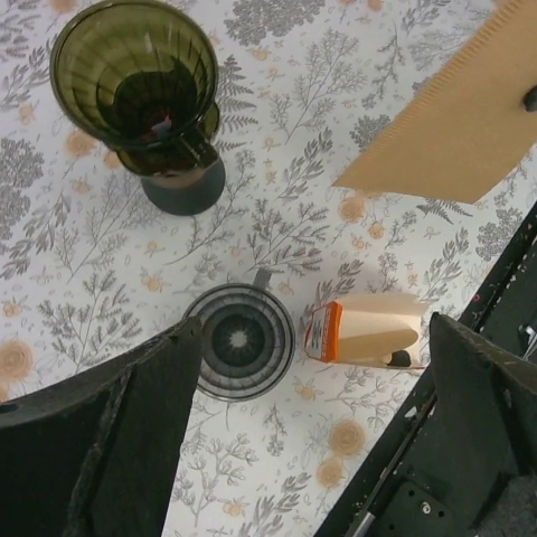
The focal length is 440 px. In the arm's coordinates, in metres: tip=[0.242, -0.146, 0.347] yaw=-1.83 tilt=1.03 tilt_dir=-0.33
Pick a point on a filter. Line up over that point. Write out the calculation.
Filter: at (250, 335)
Where the gripper would land: (288, 335)
Error right in the picture ≈ -0.038 m
Error up in the picture ≈ 0.002 m
Picture right, in the arm's axes = (cos(yaw), sin(yaw)) = (cos(-1.83), sin(-1.83)) = (-0.256, -0.967)
Picture up, in the arm's axes = (-sin(yaw), cos(yaw)) = (0.967, -0.256)
Move = error right × picture right + error up × picture up = -0.038 × (-0.256, -0.967) + 0.002 × (0.967, -0.256) = (0.012, 0.036) m
New position = tip + move = (0.242, -0.146) + (0.012, 0.036) = (0.254, -0.110) m
Length of the move = √(0.012² + 0.036²) = 0.038 m
Lined up already (within 0.02 m)? 0.038 ≥ 0.02, so no
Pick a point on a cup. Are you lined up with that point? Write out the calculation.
Cup: at (132, 64)
Where the gripper would land: (288, 335)
Error right in the picture ≈ -0.120 m
Error up in the picture ≈ 0.200 m
Picture right, in the arm's axes = (cos(yaw), sin(yaw)) = (cos(-1.83), sin(-1.83)) = (-0.256, -0.967)
Picture up, in the arm's axes = (-sin(yaw), cos(yaw)) = (0.967, -0.256)
Move = error right × picture right + error up × picture up = -0.120 × (-0.256, -0.967) + 0.200 × (0.967, -0.256) = (0.224, 0.065) m
New position = tip + move = (0.242, -0.146) + (0.224, 0.065) = (0.466, -0.081) m
Length of the move = √(0.224² + 0.065²) = 0.233 m
Lined up (within 0.02 m)? 0.233 ≥ 0.02, so no
